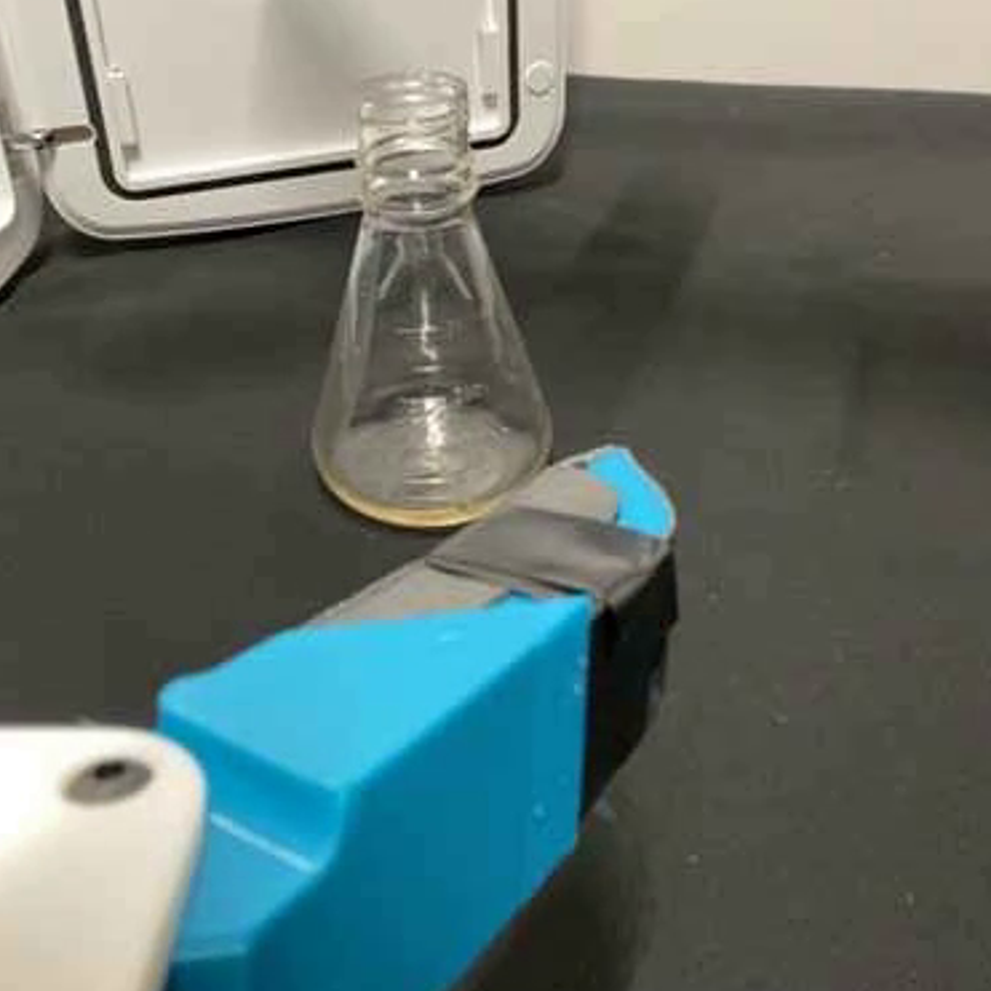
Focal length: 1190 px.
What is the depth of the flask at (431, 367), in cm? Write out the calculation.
True size: about 13.6 cm
Opposite edges: (431, 73), (431, 527)
Size in pixels = 527 - 73 = 454 px
Distance = focal length * true size / size in pixels = 1190 * 13.6 / 454 = 35.6 cm
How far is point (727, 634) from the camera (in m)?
0.329
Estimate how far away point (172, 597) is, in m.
0.354
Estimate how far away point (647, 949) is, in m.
0.250
